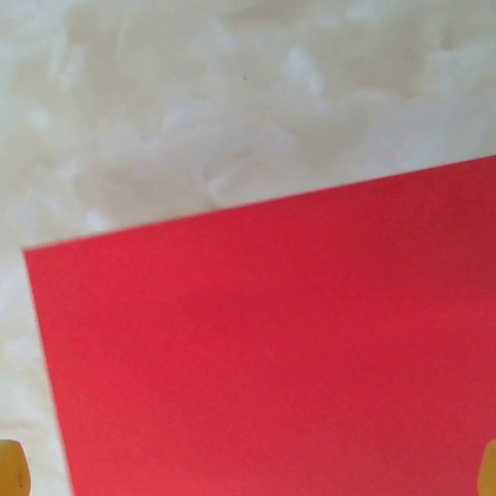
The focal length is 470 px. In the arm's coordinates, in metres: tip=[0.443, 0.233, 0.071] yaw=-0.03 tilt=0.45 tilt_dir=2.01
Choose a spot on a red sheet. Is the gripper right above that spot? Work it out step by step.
Red sheet: pixel (334, 377)
Where the gripper would land: (293, 382)
Offset right in the image ≈ 0.014 m
Offset up in the image ≈ 0.002 m
Image right, in the arm's axes = (cos(yaw), sin(yaw)) = (cos(-0.03), sin(-0.03)) = (1.000, -0.030)
Image up, in the arm's axes = (-sin(yaw), cos(yaw)) = (0.030, 1.000)
Move = offset right * image right + offset up * image up = 0.014 * (1.000, -0.030) + 0.002 * (0.030, 1.000) = (0.014, 0.002) m
Goal = tip + move = (0.443, 0.233) + (0.014, 0.002) = (0.457, 0.235) m
Length of the move = sqrt(0.014^2 + 0.002^2) = 0.014 m
Lined up (within 0.02 m)? 0.014 < 0.02, so yes
